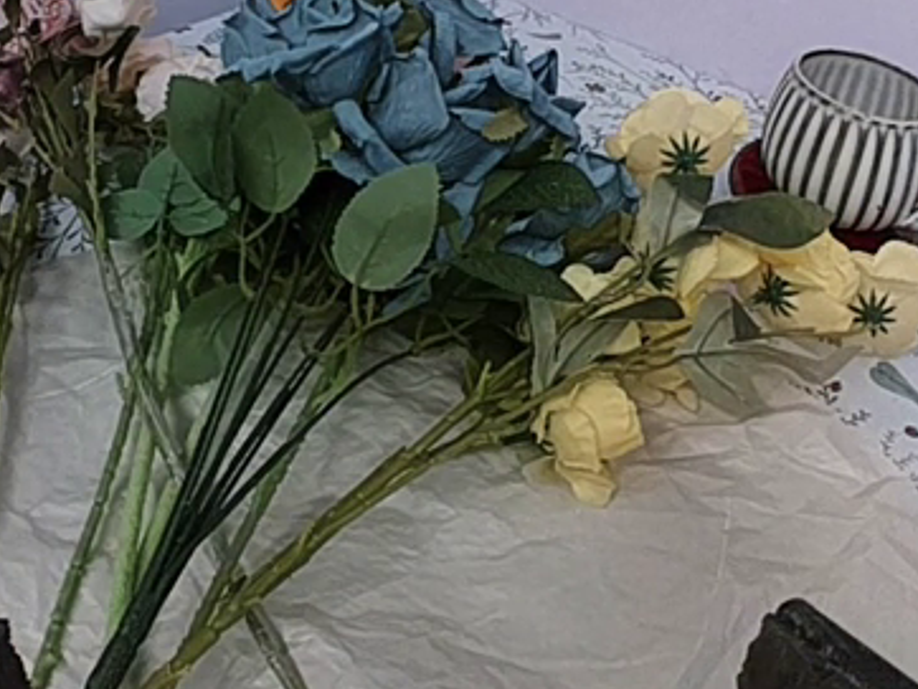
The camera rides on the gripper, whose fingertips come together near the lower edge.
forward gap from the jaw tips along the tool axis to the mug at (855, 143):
30 centimeters
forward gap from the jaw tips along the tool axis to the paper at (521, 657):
11 centimeters
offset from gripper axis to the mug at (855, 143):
24 centimeters right, 4 centimeters down
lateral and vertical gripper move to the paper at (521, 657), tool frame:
4 centimeters right, 14 centimeters down
